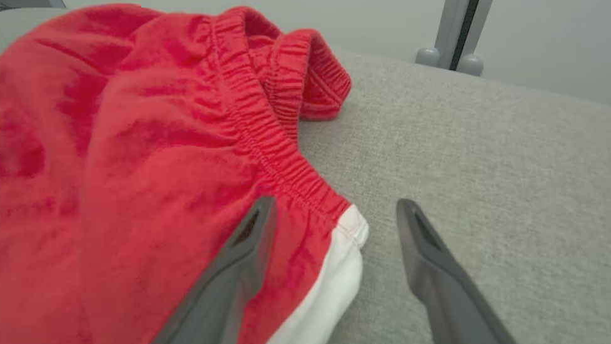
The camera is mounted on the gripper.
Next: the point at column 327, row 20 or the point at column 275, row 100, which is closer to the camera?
The point at column 275, row 100.
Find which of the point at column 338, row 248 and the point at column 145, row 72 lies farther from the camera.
The point at column 145, row 72.
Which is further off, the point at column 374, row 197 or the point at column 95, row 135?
The point at column 374, row 197.
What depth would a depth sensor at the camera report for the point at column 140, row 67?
15.2 cm.
